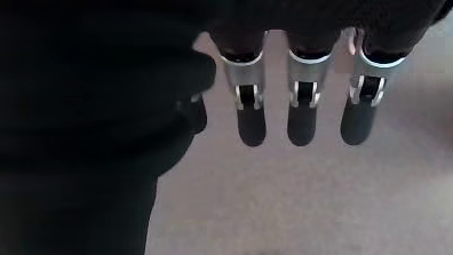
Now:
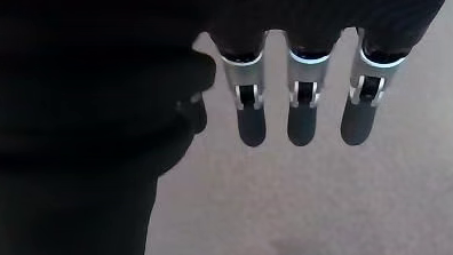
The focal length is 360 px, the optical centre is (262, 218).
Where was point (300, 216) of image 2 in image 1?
[295, 243]
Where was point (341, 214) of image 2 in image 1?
[335, 247]
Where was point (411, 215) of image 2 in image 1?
out of view
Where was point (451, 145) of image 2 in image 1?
[446, 196]
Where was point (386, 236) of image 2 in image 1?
out of view
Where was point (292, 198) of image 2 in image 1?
[290, 224]
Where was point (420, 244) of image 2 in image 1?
out of view
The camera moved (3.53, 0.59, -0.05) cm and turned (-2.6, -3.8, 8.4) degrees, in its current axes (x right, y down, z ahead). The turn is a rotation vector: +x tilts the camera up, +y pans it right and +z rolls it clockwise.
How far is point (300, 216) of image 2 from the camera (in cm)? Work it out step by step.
Match in image 1: (295, 243)
Lens distortion: small
Without the rotation = (295, 243) rotated by (2.6, 3.8, -8.4) degrees = (321, 220)
Shift in x = 321 - 300 = 21 px
Pixels from centre = 321 - 262 = 59 px
Depth = (focal length · move right - pixels from centre · move ahead) / shift = (360 · 3.53 - 59 · (-0.05)) / 21 = (1270.8 - (-2.95)) / 21 = 1273.75 / 21 = 60.7 cm
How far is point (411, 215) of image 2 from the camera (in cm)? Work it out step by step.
Match in image 1: out of view, so can't triangulate
Depth ≈ 59.5 cm
